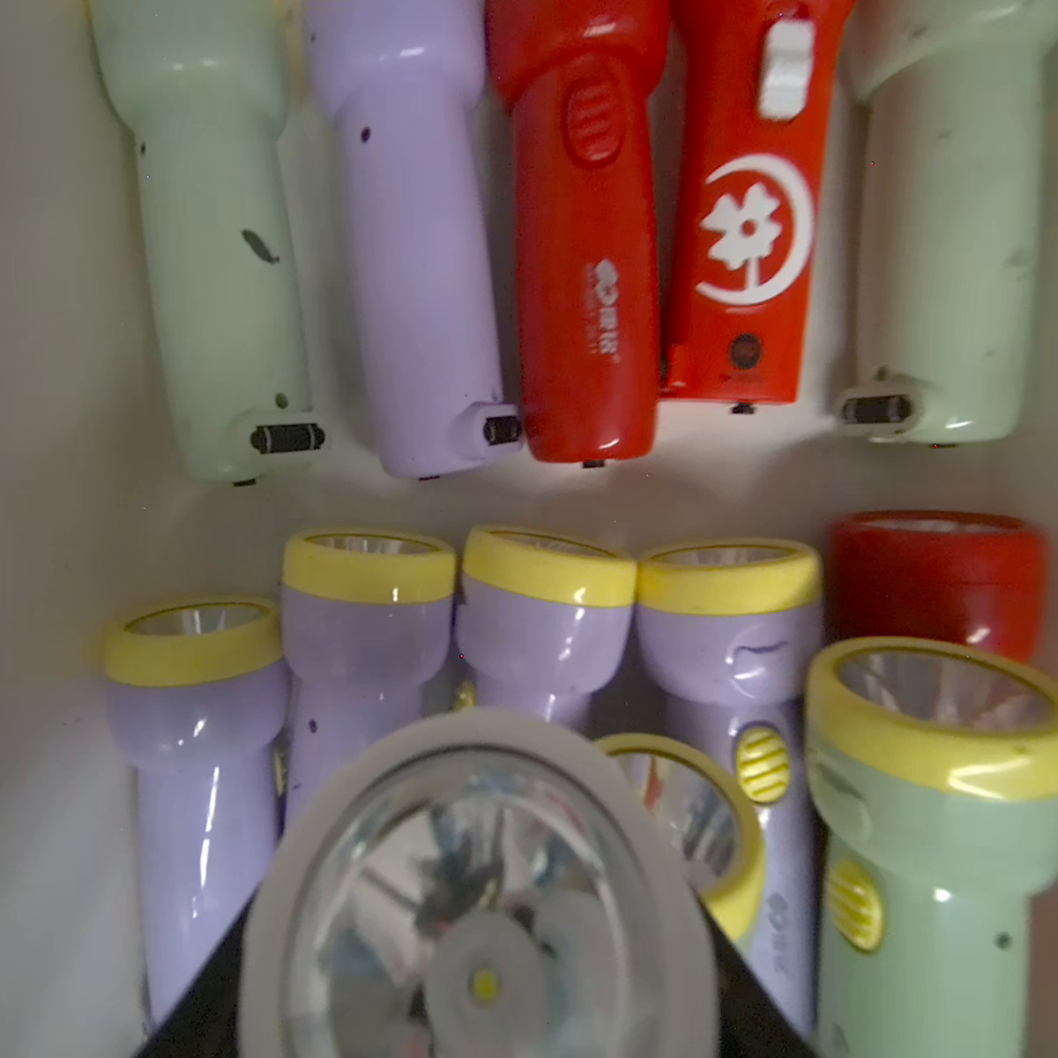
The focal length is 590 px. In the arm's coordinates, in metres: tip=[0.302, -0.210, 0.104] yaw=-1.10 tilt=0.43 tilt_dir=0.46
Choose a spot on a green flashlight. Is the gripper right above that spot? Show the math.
Green flashlight: pixel (944, 736)
Spot straight below the gripper: (469, 853)
Offset right in the picture ~ 0.086 m
Offset up in the picture ~ 0.012 m
Picture right, in the arm's axes = (cos(yaw), sin(yaw)) = (cos(-1.10), sin(-1.10)) = (0.454, -0.891)
Picture up, in the arm's axes = (-sin(yaw), cos(yaw)) = (0.891, 0.454)
Move = offset right * picture right + offset up * picture up = 0.086 * (0.454, -0.891) + 0.012 * (0.891, 0.454) = (0.050, -0.071) m
Goal = tip + move = (0.302, -0.210) + (0.050, -0.071) = (0.352, -0.281) m
Length of the move = sqrt(0.050**2 + (-0.071)**2) = 0.087 m
Lined up (within 0.02 m)? 0.087 >= 0.02, so no
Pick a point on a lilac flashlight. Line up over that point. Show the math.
Lilac flashlight: pixel (727, 597)
Spot straight below the gripper: (469, 853)
Offset right in the picture ~ 0.060 m
Offset up in the picture ~ 0.031 m
Picture right, in the arm's axes = (cos(yaw), sin(yaw)) = (cos(-1.10), sin(-1.10)) = (0.454, -0.891)
Picture up, in the arm's axes = (-sin(yaw), cos(yaw)) = (0.891, 0.454)
Move = offset right * picture right + offset up * picture up = 0.060 * (0.454, -0.891) + 0.031 * (0.891, 0.454) = (0.055, -0.039) m
Goal = tip + move = (0.302, -0.210) + (0.055, -0.039) = (0.357, -0.249) m
Length of the move = sqrt(0.055**2 + (-0.039)**2) = 0.067 m
Lined up before moving (within 0.02 m)? 0.067 >= 0.02, so no
